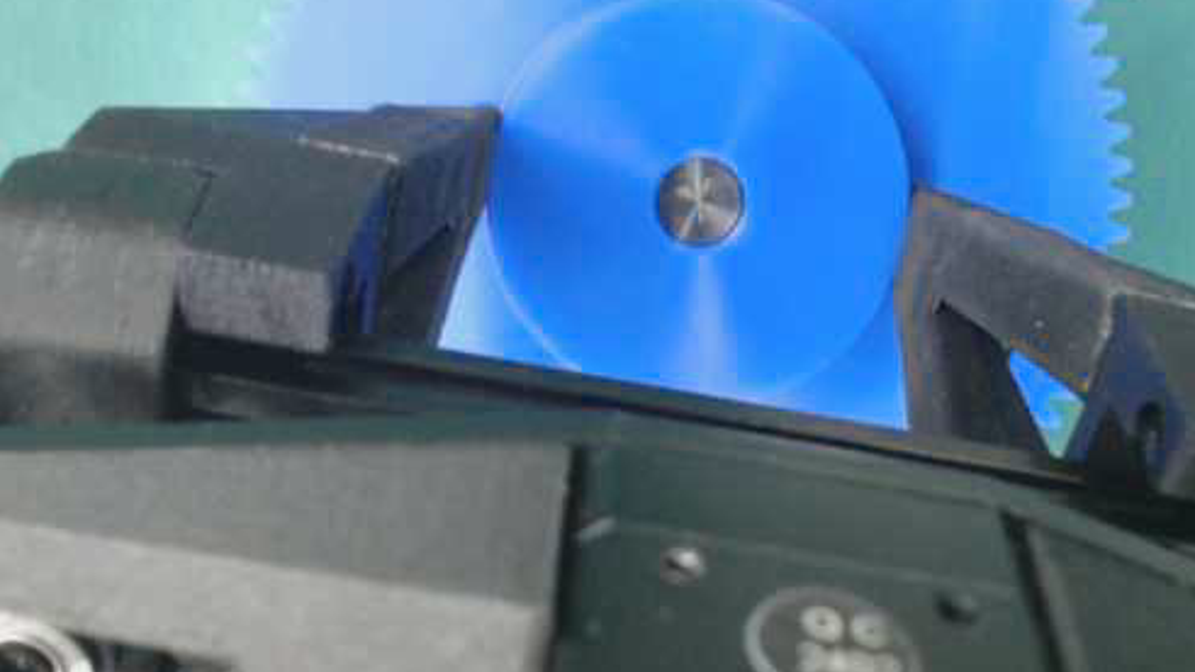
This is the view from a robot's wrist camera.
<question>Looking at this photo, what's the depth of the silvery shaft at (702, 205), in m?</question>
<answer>Roughly 0.20 m.</answer>
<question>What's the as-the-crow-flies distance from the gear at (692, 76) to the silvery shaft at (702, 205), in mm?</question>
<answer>Roughly 16 mm.</answer>
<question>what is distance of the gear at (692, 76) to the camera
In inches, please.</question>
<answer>Close to 8 in.</answer>
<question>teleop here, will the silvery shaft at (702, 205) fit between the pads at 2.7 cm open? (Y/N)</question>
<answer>Y</answer>
